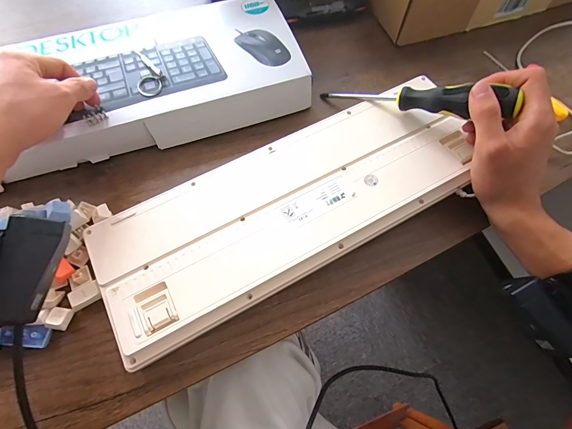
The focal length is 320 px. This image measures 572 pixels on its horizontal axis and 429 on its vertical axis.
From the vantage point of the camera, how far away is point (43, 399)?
260 mm

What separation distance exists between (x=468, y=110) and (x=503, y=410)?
3.313 ft

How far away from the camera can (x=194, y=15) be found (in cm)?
38.7

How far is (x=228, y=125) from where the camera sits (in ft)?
1.185

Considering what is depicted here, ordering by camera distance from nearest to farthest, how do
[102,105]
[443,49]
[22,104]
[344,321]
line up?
[22,104]
[102,105]
[443,49]
[344,321]

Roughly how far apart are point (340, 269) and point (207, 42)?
29.4 centimetres

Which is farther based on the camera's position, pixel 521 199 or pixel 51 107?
pixel 521 199

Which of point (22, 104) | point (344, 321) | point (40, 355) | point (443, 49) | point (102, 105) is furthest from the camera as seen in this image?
point (344, 321)

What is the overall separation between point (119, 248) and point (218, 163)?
0.435ft

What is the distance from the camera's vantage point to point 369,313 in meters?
1.037

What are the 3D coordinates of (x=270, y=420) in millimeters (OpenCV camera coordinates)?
(-15, 193, 298)

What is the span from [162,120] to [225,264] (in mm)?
172

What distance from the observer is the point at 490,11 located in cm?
43.9

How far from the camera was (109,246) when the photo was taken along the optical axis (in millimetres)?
291

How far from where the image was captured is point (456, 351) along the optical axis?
1000 millimetres

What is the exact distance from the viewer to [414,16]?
1.325ft

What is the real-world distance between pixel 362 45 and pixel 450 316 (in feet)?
3.093

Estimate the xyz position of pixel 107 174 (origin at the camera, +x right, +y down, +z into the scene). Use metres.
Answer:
(-0.195, -0.044, 0.347)

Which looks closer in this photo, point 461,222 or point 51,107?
point 51,107

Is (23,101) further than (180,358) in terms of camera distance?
No

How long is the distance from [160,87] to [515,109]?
13.55 inches

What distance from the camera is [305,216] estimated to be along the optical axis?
29.8 centimetres

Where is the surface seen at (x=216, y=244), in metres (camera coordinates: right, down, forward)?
(-0.063, 0.027, 0.288)
